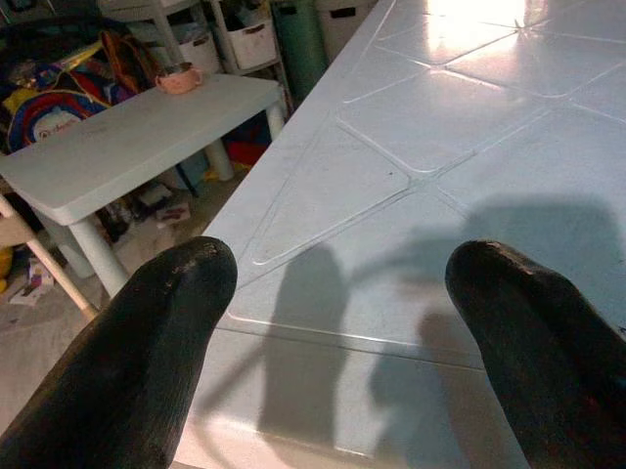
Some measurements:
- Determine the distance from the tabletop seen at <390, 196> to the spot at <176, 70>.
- Around 111.8 cm.
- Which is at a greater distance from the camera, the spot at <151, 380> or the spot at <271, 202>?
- The spot at <271, 202> is further away.
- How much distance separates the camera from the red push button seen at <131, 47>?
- This photo doesn't show any red push button.
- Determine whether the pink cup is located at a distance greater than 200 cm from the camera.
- No.
